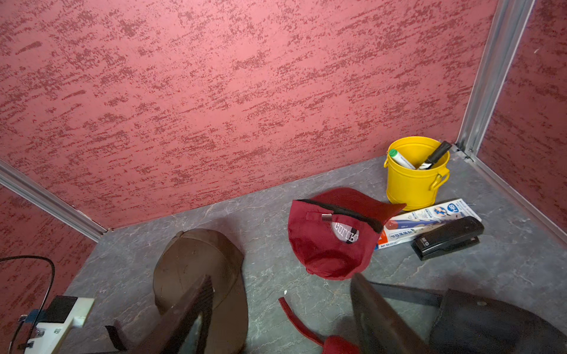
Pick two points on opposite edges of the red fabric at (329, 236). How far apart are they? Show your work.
Physical size ~ 12.4 cm
Edge pixels: (317, 274), (337, 214)
Size in the image = sqrt((337 - 317)**2 + (274 - 214)**2) = 63 px
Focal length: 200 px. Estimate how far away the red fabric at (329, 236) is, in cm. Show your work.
Distance from the camera = focal length * physical size / size in the image = 200 * 12.4 / 63 = 39.4 cm
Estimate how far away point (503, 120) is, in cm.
42.2
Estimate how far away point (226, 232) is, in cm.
53.7
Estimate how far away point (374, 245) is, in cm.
28.6
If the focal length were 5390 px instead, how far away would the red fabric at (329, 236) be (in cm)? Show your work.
Distance from the camera = focal length * physical size / size in the image = 5390 * 12.4 / 63 = 1060.9 cm
